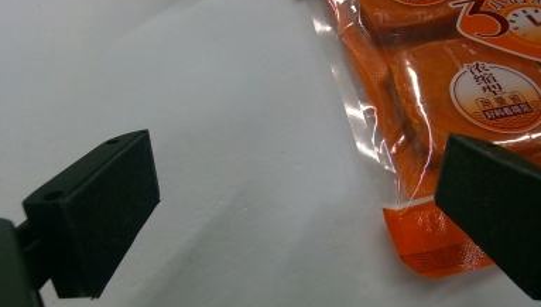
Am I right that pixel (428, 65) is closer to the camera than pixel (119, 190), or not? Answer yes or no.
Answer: No
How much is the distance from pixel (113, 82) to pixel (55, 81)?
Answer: 0.04 m
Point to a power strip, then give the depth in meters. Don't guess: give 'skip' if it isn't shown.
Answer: skip
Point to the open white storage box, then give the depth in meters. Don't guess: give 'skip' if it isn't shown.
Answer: skip
